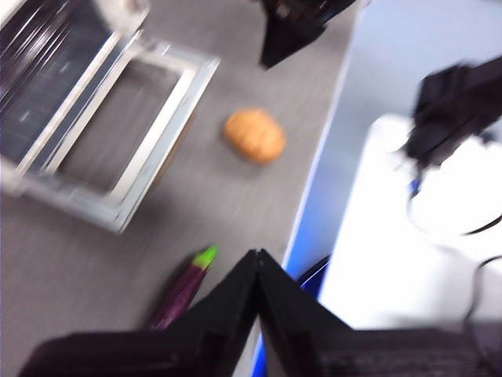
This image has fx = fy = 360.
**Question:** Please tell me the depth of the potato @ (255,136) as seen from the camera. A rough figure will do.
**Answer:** About 49 centimeters

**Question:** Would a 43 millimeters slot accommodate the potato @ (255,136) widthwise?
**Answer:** No

